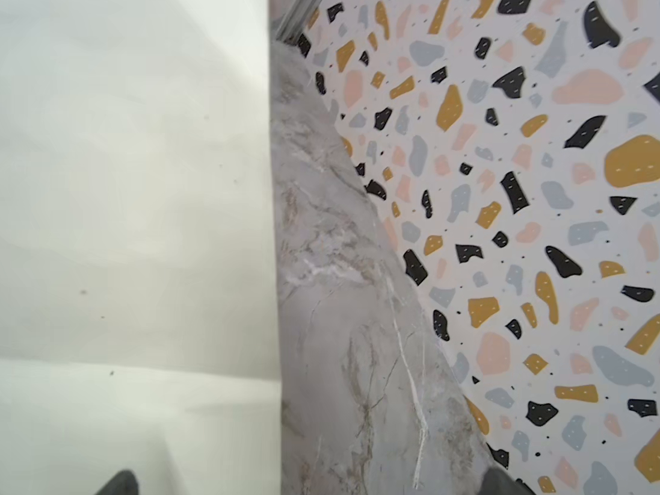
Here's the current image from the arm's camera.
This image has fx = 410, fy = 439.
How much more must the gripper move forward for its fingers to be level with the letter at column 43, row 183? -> 3.3cm
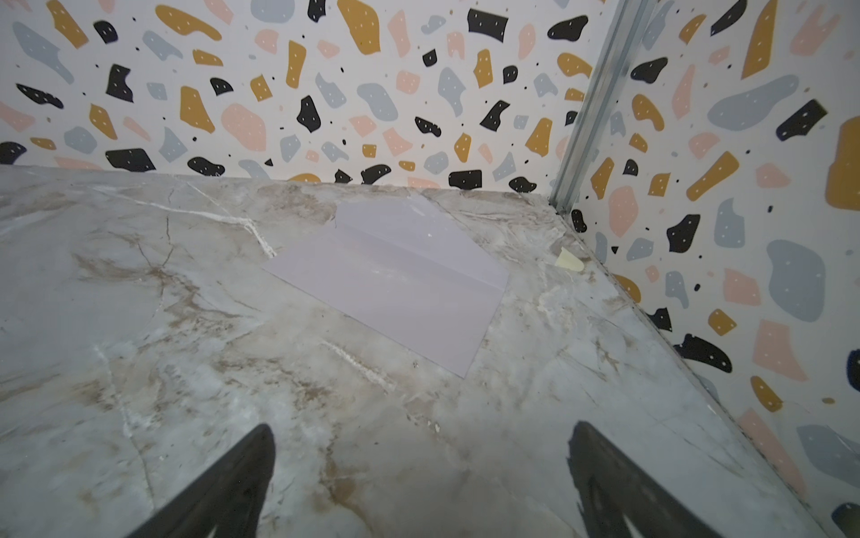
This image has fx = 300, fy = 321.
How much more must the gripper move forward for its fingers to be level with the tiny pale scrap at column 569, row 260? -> 25.5cm
